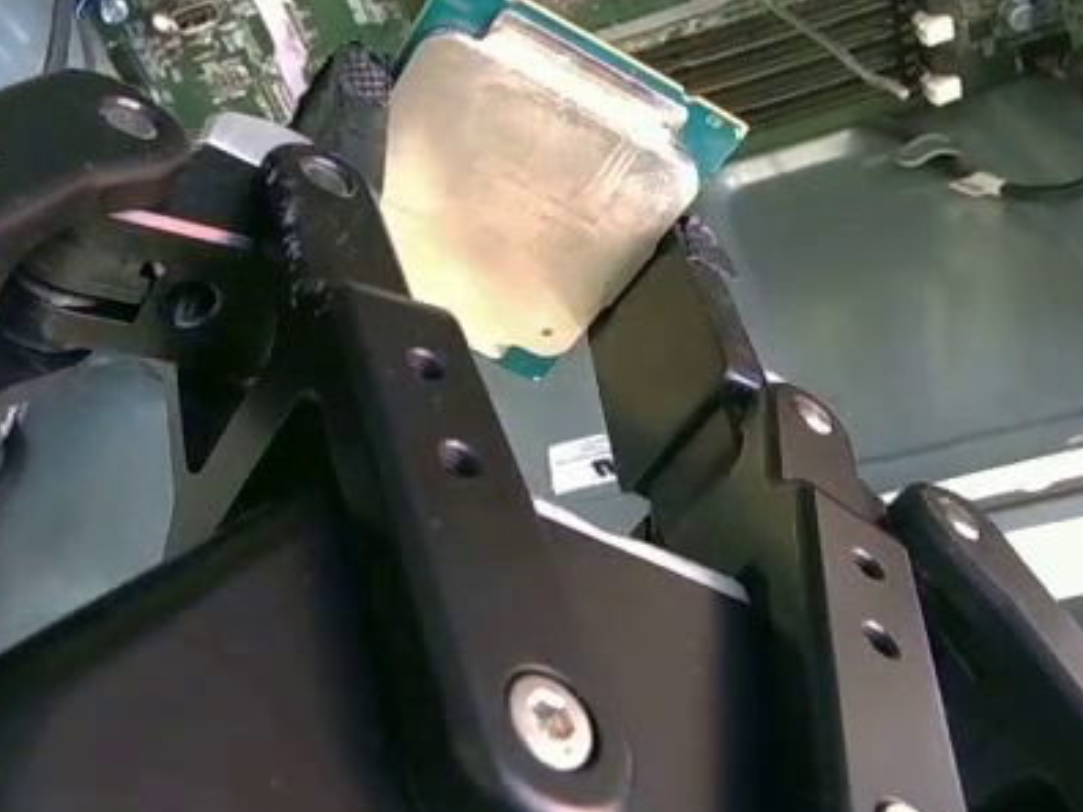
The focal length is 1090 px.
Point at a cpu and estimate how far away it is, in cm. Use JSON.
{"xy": [531, 195], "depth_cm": 14.4}
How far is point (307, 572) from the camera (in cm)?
7.2
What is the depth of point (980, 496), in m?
0.22
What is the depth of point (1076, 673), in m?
0.09
